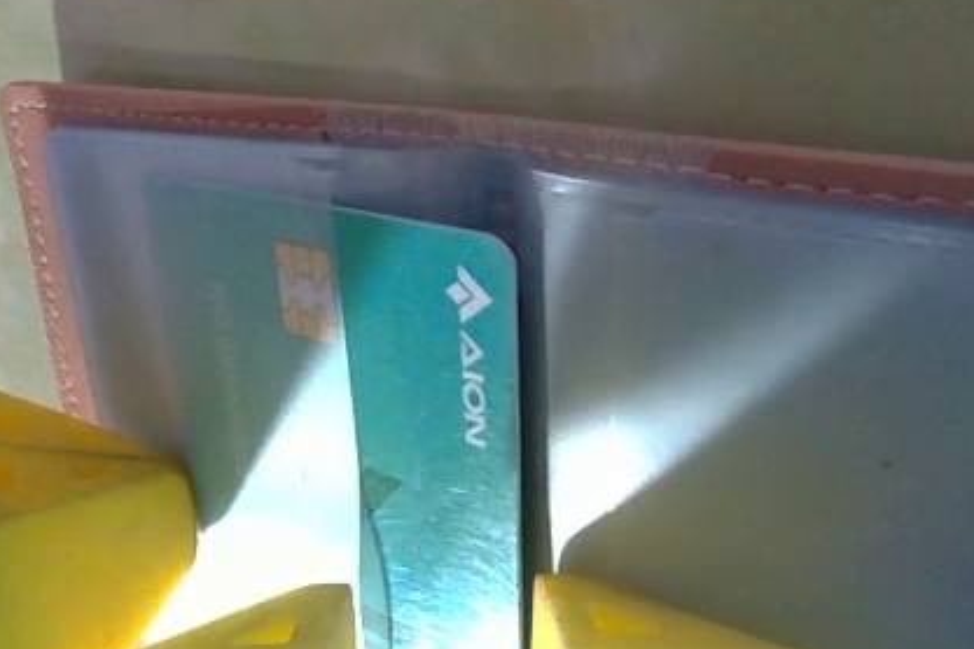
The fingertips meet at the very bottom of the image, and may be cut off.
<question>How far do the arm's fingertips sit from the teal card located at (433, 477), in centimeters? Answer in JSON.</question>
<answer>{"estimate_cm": 1.5}</answer>
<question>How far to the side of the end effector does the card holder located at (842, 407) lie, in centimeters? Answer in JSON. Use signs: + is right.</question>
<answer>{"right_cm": 3.3}</answer>
